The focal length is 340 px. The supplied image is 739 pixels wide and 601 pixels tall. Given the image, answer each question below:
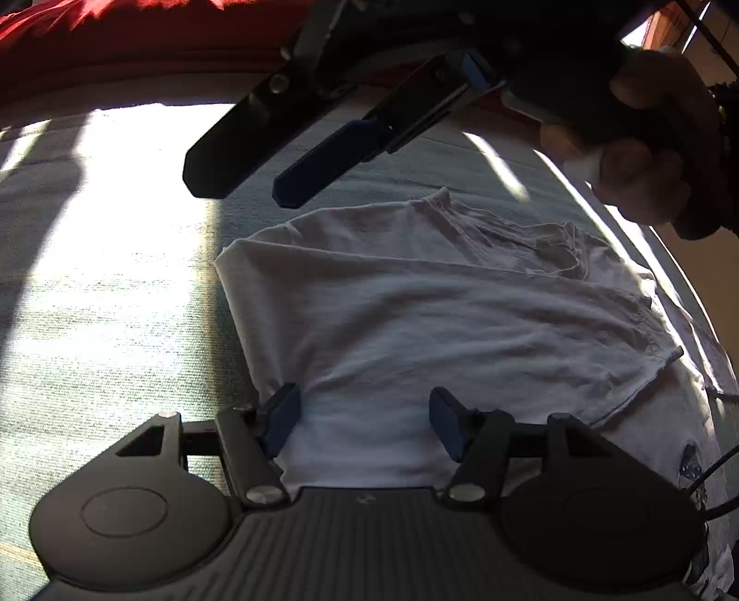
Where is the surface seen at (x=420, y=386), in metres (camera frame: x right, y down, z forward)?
(0.027, 0.037, 0.164)

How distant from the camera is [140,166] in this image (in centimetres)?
20.8

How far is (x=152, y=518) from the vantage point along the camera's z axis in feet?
0.153

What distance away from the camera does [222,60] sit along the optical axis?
13.13 inches

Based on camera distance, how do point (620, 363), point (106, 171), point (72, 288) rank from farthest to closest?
point (620, 363) → point (106, 171) → point (72, 288)

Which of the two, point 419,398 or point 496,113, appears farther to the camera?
point 496,113

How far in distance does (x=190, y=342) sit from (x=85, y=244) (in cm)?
10.4

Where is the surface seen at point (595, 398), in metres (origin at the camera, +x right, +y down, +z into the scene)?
(0.157, 0.060, 0.192)

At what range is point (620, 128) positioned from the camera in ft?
0.280

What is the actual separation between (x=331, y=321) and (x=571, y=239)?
0.951ft

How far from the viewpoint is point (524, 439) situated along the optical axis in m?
0.086

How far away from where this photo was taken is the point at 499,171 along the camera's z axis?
360 millimetres

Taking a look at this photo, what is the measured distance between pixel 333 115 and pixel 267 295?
0.830ft

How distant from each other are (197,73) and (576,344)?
1.656ft

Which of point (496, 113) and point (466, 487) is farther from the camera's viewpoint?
point (496, 113)

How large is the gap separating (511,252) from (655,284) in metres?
0.268

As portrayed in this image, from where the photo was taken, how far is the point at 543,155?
1.552ft

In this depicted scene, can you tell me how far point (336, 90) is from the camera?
0.073m

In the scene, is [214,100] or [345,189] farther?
[214,100]

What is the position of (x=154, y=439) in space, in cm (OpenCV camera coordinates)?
(-5.9, 3.6, 8.0)

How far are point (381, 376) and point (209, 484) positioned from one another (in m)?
0.110

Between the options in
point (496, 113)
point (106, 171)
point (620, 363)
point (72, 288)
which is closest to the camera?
point (72, 288)

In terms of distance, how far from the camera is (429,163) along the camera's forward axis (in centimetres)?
31.6
